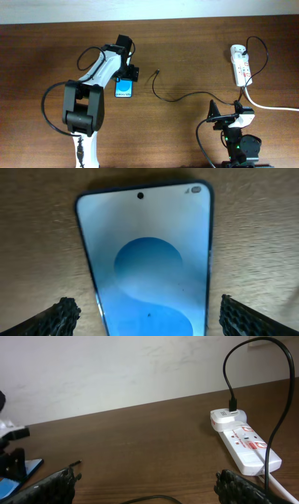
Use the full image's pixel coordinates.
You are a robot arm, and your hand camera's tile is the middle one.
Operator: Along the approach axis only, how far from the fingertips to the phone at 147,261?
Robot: 1.1 centimeters
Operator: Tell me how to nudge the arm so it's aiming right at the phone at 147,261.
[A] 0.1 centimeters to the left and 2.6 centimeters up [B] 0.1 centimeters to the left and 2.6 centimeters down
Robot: [A] 0.1 centimeters to the left and 2.6 centimeters up
